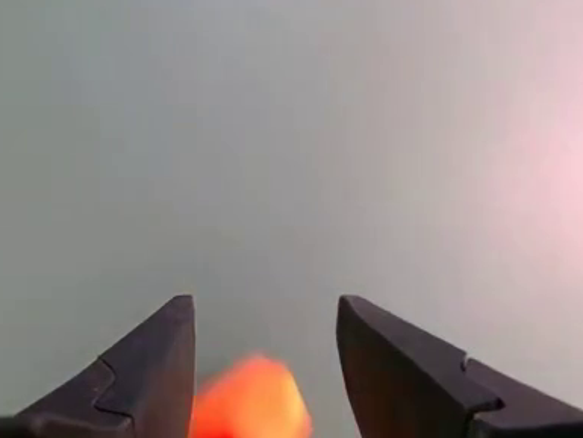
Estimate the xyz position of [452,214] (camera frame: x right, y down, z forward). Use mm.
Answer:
(68, -2, 220)

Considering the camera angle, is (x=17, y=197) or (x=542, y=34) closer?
(x=17, y=197)

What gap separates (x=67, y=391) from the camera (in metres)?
0.060

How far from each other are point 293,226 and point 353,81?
0.243 feet

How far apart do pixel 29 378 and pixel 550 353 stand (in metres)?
0.204

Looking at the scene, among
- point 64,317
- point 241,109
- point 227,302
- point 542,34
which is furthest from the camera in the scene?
point 542,34

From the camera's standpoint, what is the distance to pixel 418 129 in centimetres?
22.7

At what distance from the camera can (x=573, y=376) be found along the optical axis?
0.720ft

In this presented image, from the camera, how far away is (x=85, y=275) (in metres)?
0.160

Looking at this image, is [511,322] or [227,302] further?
[511,322]

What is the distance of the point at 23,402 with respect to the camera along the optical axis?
5.62 inches

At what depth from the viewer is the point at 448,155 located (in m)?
0.228

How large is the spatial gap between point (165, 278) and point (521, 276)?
153mm

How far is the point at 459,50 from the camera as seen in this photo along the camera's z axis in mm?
249

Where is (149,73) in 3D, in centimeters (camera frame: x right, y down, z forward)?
(-5.6, -5.7, 18.8)

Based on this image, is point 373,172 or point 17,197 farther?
point 373,172

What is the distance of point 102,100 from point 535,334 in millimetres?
200

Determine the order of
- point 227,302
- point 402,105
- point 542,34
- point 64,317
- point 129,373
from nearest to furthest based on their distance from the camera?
1. point 129,373
2. point 64,317
3. point 227,302
4. point 402,105
5. point 542,34

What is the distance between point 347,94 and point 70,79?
0.374 ft

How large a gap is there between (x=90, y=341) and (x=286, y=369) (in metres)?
0.069

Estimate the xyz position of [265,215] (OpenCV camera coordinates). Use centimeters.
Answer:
(-1.0, -0.1, 18.9)

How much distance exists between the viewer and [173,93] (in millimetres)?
189

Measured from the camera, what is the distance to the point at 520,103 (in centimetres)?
25.3
